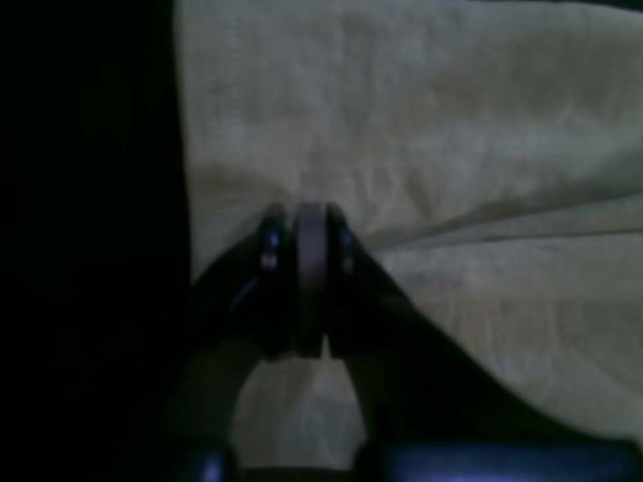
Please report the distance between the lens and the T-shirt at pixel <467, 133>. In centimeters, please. Maybe 12.9cm.
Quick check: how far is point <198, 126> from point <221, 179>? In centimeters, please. Roughly 1.9cm.
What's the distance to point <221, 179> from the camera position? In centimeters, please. About 12.2cm from the camera.
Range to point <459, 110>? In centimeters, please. Somewhere near 12.9cm.
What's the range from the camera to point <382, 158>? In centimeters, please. I'd say 12.5cm.
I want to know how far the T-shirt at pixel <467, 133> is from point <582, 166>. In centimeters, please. Close to 4.2cm.
